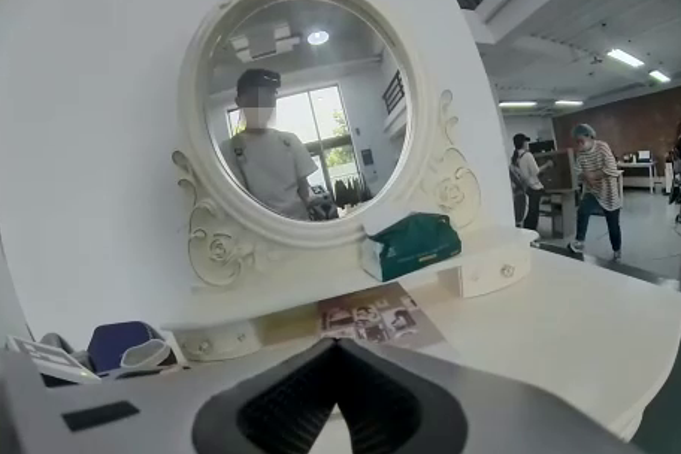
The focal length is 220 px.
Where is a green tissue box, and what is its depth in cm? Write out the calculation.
Pixel: (409, 244)
Opposite edges: (399, 220), (418, 270)
Size in pixels = sqrt((418 - 399)^2 + (270 - 220)^2) = 53 px
Physical size ≈ 8.3 cm
Distance = focal length * physical size / size in pixels = 220 * 8.3 / 53 = 34.5 cm
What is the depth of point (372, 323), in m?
0.315
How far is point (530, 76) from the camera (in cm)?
270.3
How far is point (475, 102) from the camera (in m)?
0.448
